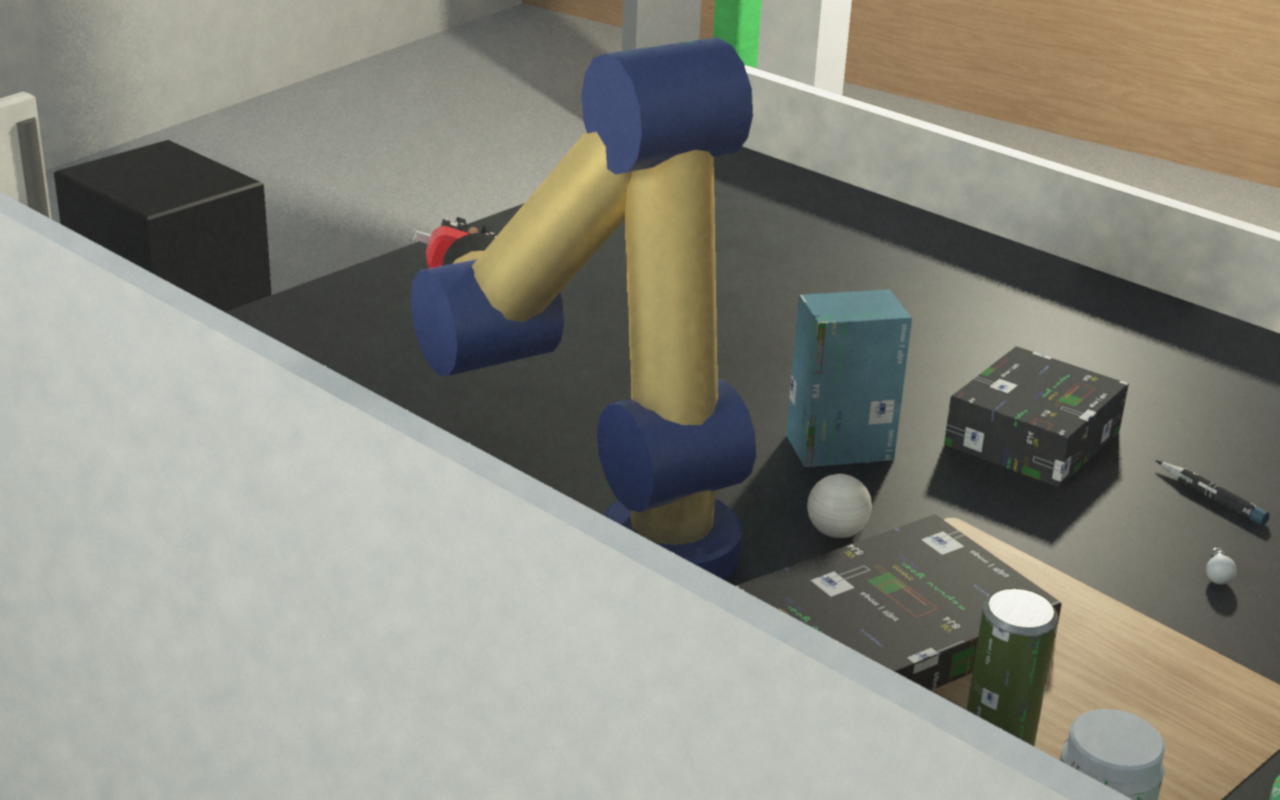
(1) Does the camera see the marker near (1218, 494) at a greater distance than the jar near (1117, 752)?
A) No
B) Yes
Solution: B)
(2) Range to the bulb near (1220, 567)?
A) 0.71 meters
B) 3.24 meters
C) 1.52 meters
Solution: C)
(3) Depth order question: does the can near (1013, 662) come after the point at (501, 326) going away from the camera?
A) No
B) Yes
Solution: A)
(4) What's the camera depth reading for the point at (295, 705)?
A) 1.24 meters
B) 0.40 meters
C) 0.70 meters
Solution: A)
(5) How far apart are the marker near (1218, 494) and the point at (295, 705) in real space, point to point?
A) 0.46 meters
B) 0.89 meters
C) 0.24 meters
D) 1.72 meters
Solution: B)
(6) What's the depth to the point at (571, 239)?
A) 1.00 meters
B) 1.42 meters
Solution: B)
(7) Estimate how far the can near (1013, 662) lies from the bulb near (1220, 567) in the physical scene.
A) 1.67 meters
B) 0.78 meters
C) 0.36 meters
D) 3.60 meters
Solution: C)
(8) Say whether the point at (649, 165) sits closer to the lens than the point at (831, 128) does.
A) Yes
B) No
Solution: A)
